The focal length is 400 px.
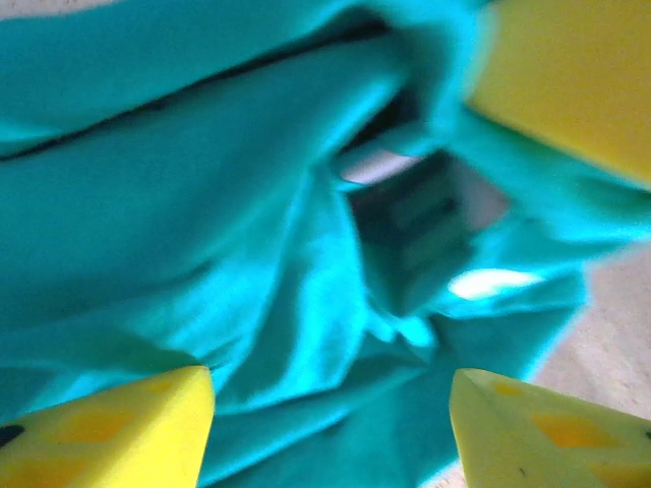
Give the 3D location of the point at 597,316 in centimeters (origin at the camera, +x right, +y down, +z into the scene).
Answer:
(26.3, 7.1, 37.9)

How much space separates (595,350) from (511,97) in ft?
1.257

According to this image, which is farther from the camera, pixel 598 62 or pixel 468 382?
pixel 468 382

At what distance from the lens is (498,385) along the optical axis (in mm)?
79

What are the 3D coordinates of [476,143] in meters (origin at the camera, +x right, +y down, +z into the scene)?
(0.029, -0.019, 0.076)

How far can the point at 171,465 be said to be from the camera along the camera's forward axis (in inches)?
2.84

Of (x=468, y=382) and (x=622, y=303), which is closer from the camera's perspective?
(x=468, y=382)

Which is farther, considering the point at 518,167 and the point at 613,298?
the point at 613,298

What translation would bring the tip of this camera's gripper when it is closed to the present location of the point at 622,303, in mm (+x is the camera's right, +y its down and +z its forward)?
(309, 29, 316)

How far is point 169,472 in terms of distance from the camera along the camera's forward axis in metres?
0.071

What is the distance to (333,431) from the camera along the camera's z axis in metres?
0.194

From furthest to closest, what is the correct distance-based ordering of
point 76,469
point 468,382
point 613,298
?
point 613,298
point 468,382
point 76,469

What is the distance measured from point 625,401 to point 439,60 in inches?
16.45

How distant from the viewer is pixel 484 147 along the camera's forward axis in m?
0.076

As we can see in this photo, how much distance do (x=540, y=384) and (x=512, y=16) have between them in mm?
320

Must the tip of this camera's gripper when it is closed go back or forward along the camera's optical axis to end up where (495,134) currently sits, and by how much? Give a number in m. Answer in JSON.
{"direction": "back", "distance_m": 0.020}

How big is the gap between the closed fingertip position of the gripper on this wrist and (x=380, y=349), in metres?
0.123

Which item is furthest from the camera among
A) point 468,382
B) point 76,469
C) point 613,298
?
point 613,298

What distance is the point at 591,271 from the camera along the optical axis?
1.317 ft

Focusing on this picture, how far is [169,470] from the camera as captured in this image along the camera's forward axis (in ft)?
0.233

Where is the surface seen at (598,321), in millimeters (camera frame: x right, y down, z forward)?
(263, 75, 377)

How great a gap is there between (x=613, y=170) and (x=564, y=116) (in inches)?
0.44

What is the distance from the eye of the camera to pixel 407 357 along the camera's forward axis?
0.213 m

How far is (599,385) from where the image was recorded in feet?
1.127

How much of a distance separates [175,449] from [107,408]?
15mm

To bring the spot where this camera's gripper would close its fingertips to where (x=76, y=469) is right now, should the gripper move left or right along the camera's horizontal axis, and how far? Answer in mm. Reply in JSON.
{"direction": "left", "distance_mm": 36}

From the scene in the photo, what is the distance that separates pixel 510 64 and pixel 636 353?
45.0cm
